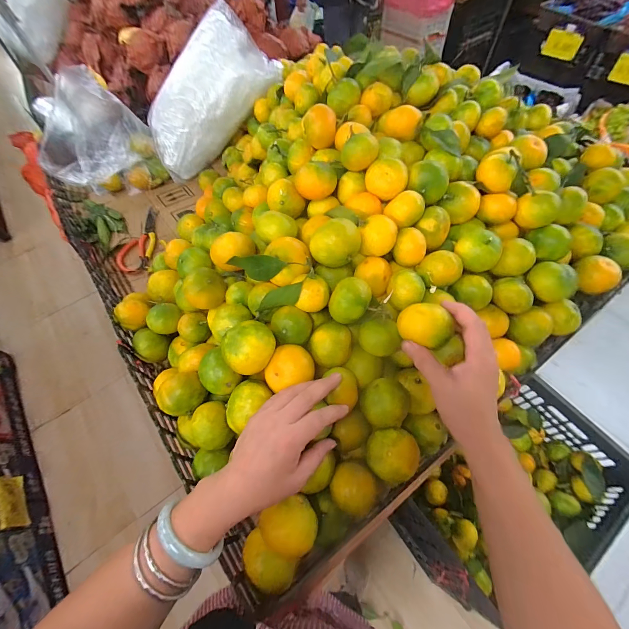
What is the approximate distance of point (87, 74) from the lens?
622mm

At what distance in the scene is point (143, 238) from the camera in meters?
0.649

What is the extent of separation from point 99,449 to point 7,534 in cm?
36.0

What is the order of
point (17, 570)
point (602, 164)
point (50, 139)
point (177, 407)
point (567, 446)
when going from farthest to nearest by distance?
1. point (17, 570)
2. point (567, 446)
3. point (50, 139)
4. point (602, 164)
5. point (177, 407)

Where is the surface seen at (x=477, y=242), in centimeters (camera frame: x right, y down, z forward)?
(21.0, -9.2, 38.8)

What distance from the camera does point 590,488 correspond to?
764mm

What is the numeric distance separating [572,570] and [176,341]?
500mm

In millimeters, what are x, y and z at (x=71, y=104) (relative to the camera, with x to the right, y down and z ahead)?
(-530, -458, 658)

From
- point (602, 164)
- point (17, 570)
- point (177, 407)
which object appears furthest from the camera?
point (17, 570)

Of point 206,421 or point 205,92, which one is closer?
point 206,421

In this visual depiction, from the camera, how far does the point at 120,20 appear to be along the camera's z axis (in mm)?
997

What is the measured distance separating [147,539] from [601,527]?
0.966 metres

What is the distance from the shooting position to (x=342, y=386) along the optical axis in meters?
0.346

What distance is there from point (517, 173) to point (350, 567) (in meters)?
1.261

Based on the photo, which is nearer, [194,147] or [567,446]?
[194,147]

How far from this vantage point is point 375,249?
1.247ft

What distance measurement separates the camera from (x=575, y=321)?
1.337 ft

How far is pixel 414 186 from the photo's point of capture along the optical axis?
1.345ft

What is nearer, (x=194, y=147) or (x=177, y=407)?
(x=177, y=407)

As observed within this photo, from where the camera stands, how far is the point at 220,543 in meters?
0.284

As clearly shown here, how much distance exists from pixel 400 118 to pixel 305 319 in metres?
0.340

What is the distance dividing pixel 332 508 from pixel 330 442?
0.089 meters

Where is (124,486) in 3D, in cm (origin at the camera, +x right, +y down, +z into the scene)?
(-84.1, 76.6, 133.8)
